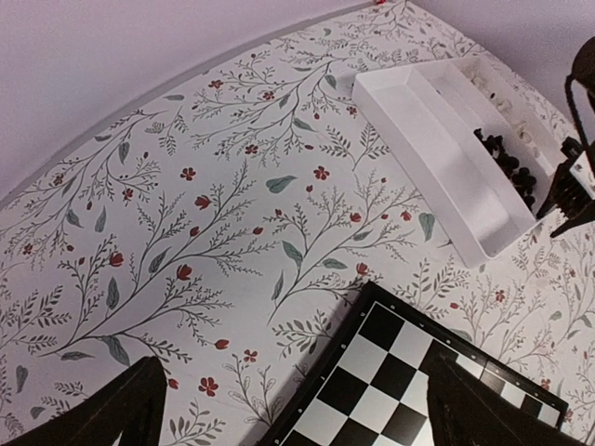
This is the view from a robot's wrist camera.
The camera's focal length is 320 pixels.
Along the optical axis, point (463,239) lies beyond point (348,423) by 77 millimeters.
Along the optical axis, point (314,210) lies beyond point (193,425) by 94 millimeters.
Along the optical axis, point (165,187) lies beyond point (117,306) by 57 millimeters.
The camera is separated from point (155,280) by 271 millimeters.
